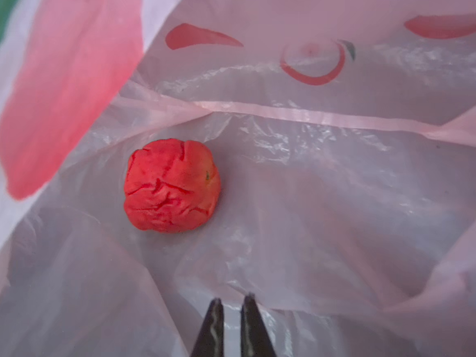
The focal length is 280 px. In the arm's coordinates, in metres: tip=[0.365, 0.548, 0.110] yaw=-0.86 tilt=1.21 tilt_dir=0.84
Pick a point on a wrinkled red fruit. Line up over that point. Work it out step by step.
Wrinkled red fruit: pixel (173, 183)
Where the gripper would land: (274, 356)
Gap right in the picture ≈ -0.053 m
Gap up in the picture ≈ 0.097 m
Picture right, in the arm's axes = (cos(yaw), sin(yaw)) = (cos(-0.86), sin(-0.86)) = (0.652, -0.758)
Picture up, in the arm's axes = (-sin(yaw), cos(yaw)) = (0.758, 0.652)
Move = gap right · picture right + gap up · picture up = -0.053 · (0.652, -0.758) + 0.097 · (0.758, 0.652) = (0.039, 0.103) m
Target = tip + move = (0.365, 0.548) + (0.039, 0.103) = (0.404, 0.651) m
Distance to move = √(0.039² + 0.103²) = 0.110 m
Already lined up (within 0.02 m)? 0.110 ≥ 0.02, so no
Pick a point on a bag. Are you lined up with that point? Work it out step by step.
Bag: pixel (411, 130)
Where the gripper would land: (274, 356)
Gap right in the picture ≈ 0.122 m
Gap up in the picture ≈ 0.128 m
Picture right, in the arm's axes = (cos(yaw), sin(yaw)) = (cos(-0.86), sin(-0.86)) = (0.652, -0.758)
Picture up, in the arm's axes = (-sin(yaw), cos(yaw)) = (0.758, 0.652)
Move = gap right · picture right + gap up · picture up = 0.122 · (0.652, -0.758) + 0.128 · (0.758, 0.652) = (0.177, -0.009) m
Target = tip + move = (0.365, 0.548) + (0.177, -0.009) = (0.542, 0.539) m
Distance to move = √(0.177² + (-0.009)²) = 0.177 m
Lined up (within 0.02 m)? 0.177 ≥ 0.02, so no
